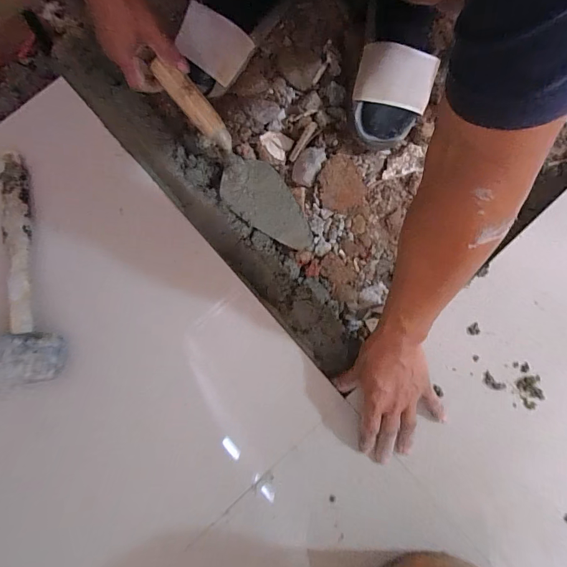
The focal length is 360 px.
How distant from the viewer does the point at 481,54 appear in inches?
7.15

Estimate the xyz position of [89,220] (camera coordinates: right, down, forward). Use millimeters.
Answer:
(-259, -85, 495)

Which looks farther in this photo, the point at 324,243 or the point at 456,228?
the point at 324,243

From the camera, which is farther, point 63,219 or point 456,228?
point 63,219

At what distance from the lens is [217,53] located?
49.1 cm

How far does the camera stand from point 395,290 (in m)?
0.34

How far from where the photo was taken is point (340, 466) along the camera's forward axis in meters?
0.44

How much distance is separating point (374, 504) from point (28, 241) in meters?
0.54

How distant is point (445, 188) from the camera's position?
248 millimetres

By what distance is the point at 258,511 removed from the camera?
17.48 inches

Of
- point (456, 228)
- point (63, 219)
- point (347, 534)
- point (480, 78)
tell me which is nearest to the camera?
point (480, 78)

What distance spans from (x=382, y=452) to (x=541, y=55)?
40.8 cm

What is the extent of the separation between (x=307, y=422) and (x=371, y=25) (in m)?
0.55

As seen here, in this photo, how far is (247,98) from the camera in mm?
539

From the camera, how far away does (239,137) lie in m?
0.53

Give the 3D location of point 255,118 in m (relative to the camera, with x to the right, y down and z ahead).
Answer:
(-0.040, -0.248, 0.531)

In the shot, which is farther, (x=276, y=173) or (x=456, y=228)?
(x=276, y=173)

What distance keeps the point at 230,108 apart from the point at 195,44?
0.09m

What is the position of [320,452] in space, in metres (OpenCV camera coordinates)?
(0.047, 0.205, 0.448)

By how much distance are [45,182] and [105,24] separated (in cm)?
22.8

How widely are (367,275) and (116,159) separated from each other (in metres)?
0.38

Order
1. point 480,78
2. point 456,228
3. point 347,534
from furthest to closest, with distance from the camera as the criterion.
point 347,534 > point 456,228 > point 480,78

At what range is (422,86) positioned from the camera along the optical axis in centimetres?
48.4
